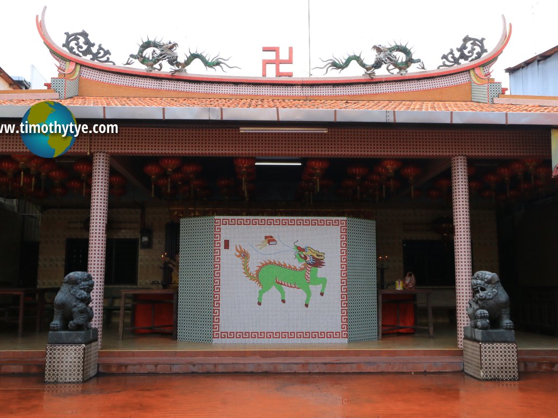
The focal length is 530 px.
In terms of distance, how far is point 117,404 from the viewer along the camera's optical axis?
5820mm

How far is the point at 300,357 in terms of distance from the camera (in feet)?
25.3

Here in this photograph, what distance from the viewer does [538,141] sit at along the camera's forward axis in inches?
326

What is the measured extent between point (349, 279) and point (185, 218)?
3110 millimetres

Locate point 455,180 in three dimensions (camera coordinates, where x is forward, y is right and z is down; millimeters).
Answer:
(8265, 2769, -453)

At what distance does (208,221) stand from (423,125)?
3.88m

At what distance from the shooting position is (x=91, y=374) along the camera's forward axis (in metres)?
7.21

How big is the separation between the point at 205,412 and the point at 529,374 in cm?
482

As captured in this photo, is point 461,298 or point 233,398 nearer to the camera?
point 233,398

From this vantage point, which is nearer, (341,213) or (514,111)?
(514,111)

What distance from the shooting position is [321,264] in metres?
8.99

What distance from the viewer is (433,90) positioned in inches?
411

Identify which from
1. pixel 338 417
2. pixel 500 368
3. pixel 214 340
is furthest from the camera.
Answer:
pixel 214 340

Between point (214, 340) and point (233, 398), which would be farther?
point (214, 340)

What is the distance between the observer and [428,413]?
18.0 feet

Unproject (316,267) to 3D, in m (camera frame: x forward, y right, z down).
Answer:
(8.98, 0.63, 0.99)

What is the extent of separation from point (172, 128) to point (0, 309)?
500cm

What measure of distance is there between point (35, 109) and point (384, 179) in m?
6.37

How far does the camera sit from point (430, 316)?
31.4ft

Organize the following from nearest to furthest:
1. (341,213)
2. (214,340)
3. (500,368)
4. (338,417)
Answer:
(338,417)
(500,368)
(214,340)
(341,213)

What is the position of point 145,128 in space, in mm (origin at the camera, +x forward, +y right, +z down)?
(8135, -2064, -1239)

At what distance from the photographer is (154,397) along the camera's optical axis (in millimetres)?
6117

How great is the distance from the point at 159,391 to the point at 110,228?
732 centimetres
